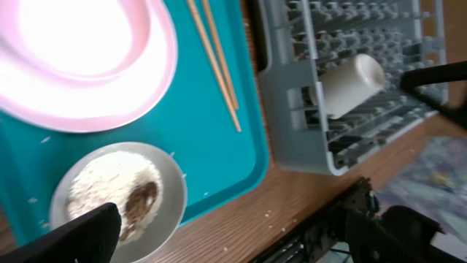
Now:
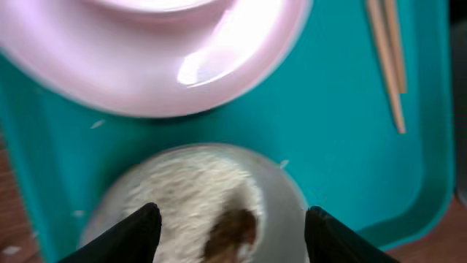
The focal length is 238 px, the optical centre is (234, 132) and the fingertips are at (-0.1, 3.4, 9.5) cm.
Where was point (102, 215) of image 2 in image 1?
[56, 197]
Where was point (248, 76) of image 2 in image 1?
[148, 104]
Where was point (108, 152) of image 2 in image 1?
[54, 157]
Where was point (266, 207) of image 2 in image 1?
[162, 179]
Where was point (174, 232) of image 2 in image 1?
[105, 199]
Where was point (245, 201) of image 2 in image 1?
[149, 177]
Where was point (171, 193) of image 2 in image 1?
[101, 177]
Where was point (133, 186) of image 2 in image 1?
[75, 176]
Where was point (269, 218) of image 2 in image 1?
[164, 185]
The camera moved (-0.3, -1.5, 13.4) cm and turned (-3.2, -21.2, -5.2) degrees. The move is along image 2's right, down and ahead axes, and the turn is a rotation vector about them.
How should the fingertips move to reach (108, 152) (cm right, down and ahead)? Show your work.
Match in image 1: (54, 157)
Lens distortion: small
With the camera's turn undone = (54, 157) rotated by (3.2, 21.2, 5.2) degrees = (166, 130)
Parallax in x = 166 - 108 = 58 px
Pixels from centre = 166 - 234 = -68 px
Depth = (focal length * move right - pixels from centre * move ahead) / parallax = (238 * (-0.3) - (-68) * 13.4) / 58 = (-71.4 - (-911.2)) / 58 = 839.8 / 58 = 14.5 cm
Right of the camera = (x - centre x) * depth / focal length = (108 - 234) * 14.5 / 238 = -7.7 cm
Down from the camera = (y - centre y) * depth / focal length = (152 - 132) * 14.5 / 238 = 1.2 cm
From the fingertips = (right, down, depth) - fingertips = (-7.7, 1.2, 14.5) - (-0.1, 3.4, 9.5) = (-7.6, -2.2, 5.0) cm
Between the fingers? no
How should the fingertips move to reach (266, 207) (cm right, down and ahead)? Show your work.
Match in image 1: (162, 179)
Lens distortion: small
With the camera's turn undone = (162, 179) rotated by (3.2, 21.2, 5.2) degrees = (249, 161)
Parallax in y = 161 - 207 = -46 px
Pixels from centre = 161 - 132 = 29 px
Depth = (focal length * move down - pixels from centre * move ahead) / parallax = (238 * (-1.5) - 29 * 13.4) / (-46) = (-357 - 388.6) / (-46) = -745.6 / (-46) = 16.2 cm
Right of the camera = (x - centre x) * depth / focal length = (266 - 234) * 16.2 / 238 = 2.2 cm
Down from the camera = (y - centre y) * depth / focal length = (207 - 132) * 16.2 / 238 = 5.1 cm
From the fingertips = (right, down, depth) - fingertips = (2.2, 5.1, 16.2) - (-0.1, 3.4, 9.5) = (2.3, 1.7, 6.7) cm
Between the fingers? no
